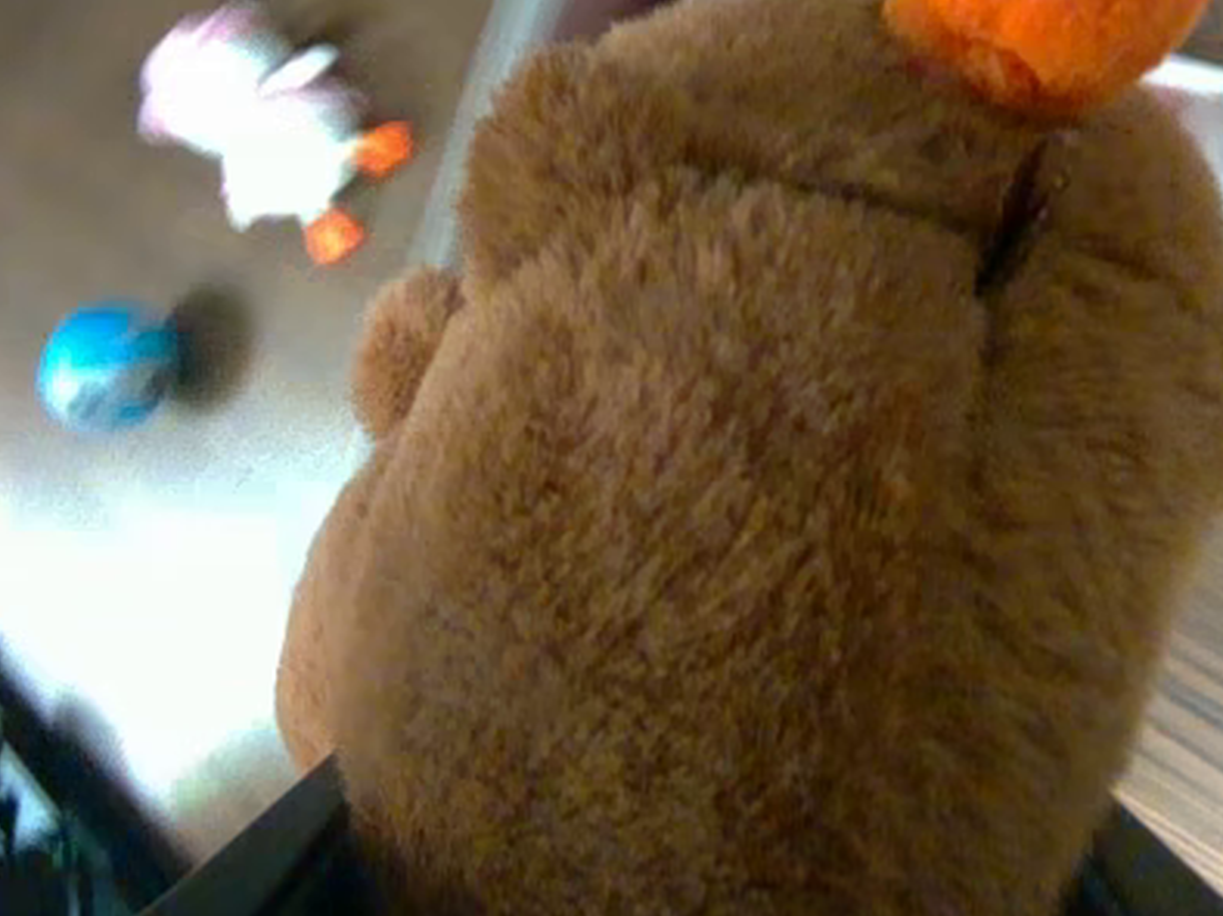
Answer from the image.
| the blue toy at 110,349 width, estimated | 5.7 centimeters |
